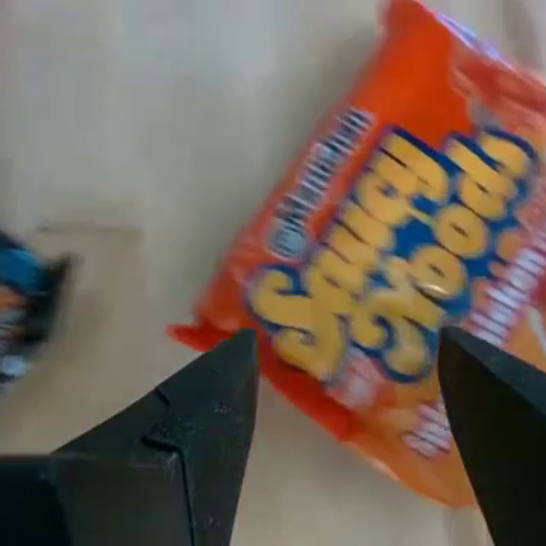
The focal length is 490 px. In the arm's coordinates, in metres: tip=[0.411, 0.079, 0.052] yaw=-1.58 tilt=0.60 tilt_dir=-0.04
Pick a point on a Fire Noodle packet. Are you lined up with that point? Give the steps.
Fire Noodle packet: pixel (473, 205)
Going straight down, the gripper lands at: (352, 362)
Gap right in the picture ≈ 0.034 m
Gap up in the picture ≈ 0.042 m
Picture right, in the arm's axes = (cos(yaw), sin(yaw)) = (cos(-1.58), sin(-1.58)) = (-0.009, -1.000)
Picture up, in the arm's axes = (-sin(yaw), cos(yaw)) = (1.000, -0.009)
Move = gap right · picture right + gap up · picture up = 0.034 · (-0.009, -1.000) + 0.042 · (1.000, -0.009) = (0.042, -0.034) m
Goal = tip + move = (0.411, 0.079) + (0.042, -0.034) = (0.453, 0.045) m
Distance to move = √(0.042² + (-0.034)²) = 0.054 m
Lined up (within 0.02 m)? 0.054 ≥ 0.02, so no
